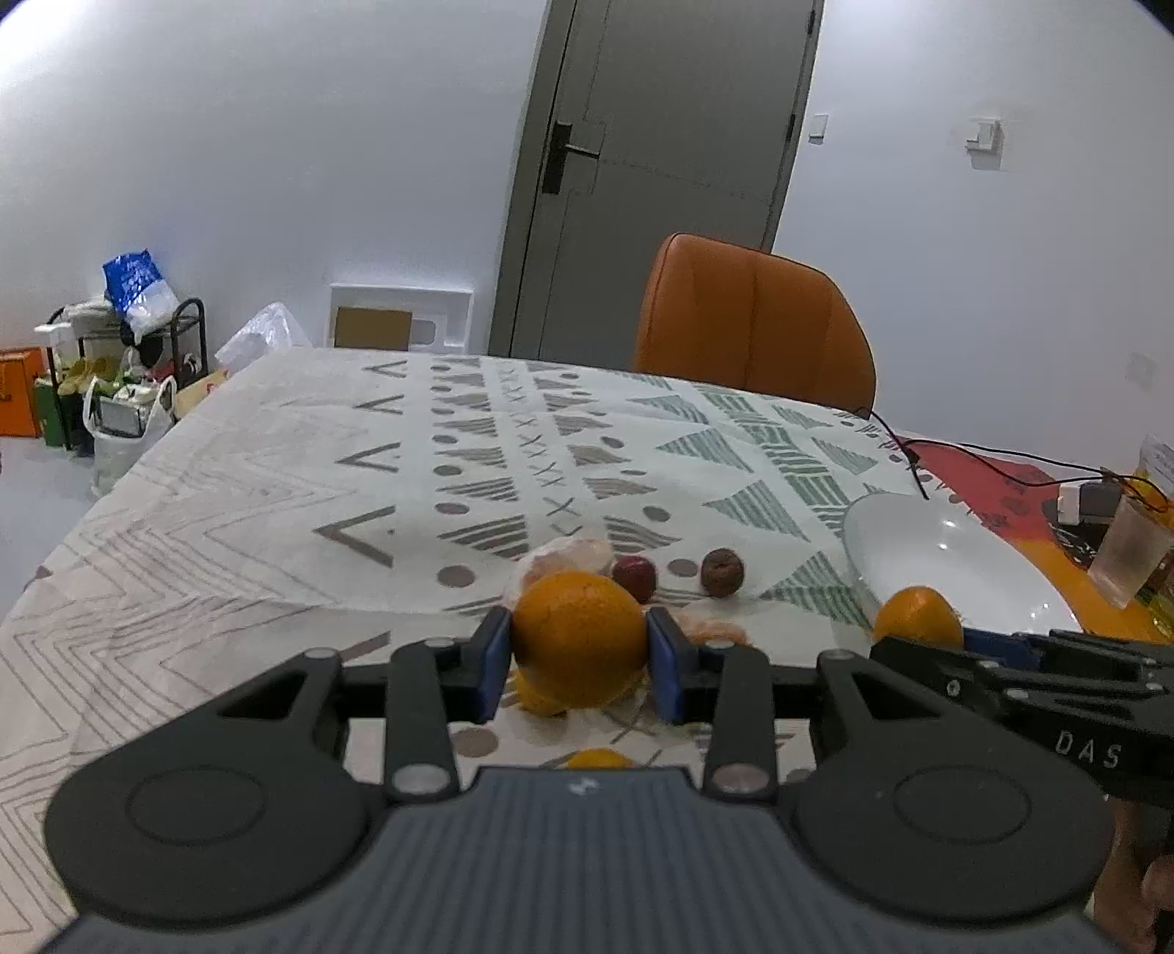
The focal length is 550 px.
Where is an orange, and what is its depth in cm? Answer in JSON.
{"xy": [580, 643], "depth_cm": 12.7}
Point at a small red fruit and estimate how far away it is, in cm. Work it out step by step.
Position in the image: (633, 571)
Edge pixels: (617, 558), (654, 590)
Size in the image = √((654 - 617)² + (590 - 558)²) = 49 px
True size ≈ 2.5 cm
Depth = focal length × true size / size in the image = 550 × 2.5 / 49 = 28.1 cm
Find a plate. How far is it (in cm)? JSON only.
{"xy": [902, 541], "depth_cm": 34.2}
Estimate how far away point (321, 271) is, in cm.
148.2
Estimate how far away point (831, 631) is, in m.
0.273
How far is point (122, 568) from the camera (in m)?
0.202
